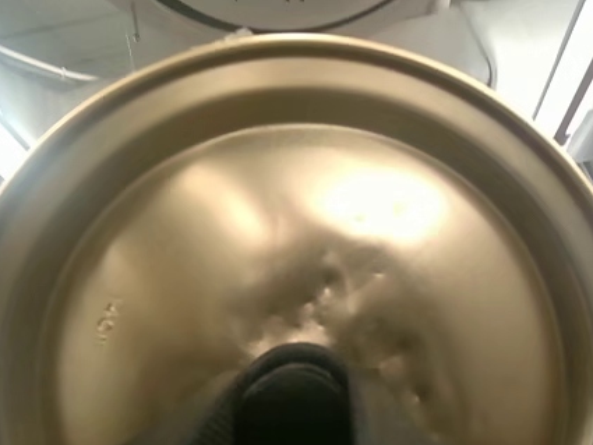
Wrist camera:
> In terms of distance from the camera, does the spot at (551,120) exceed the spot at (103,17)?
no
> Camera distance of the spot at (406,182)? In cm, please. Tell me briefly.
It's 14 centimeters away.
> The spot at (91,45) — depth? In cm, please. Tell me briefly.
Looks like 213 centimeters.
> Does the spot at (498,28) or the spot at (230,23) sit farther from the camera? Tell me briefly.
The spot at (498,28) is further away.
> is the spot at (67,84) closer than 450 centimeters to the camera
yes
